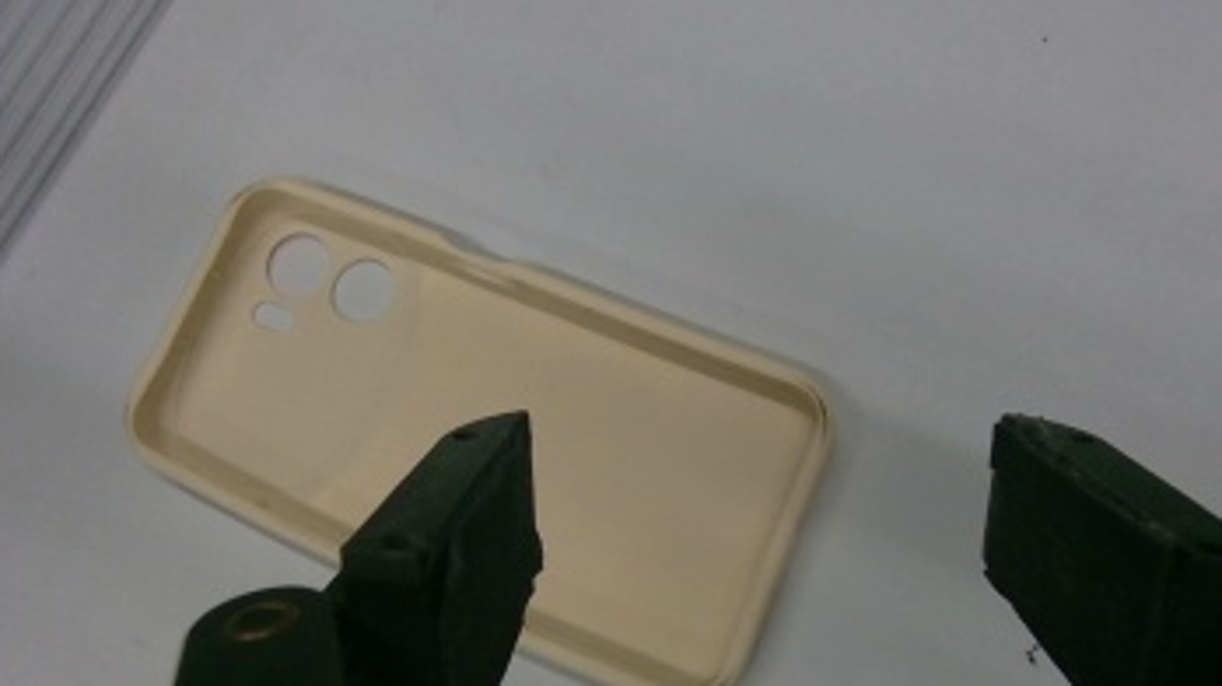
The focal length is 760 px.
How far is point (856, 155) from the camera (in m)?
0.19
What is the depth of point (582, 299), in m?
0.19
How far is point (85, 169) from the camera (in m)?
0.22
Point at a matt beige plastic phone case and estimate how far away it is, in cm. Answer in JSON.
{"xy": [358, 337], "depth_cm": 19.9}
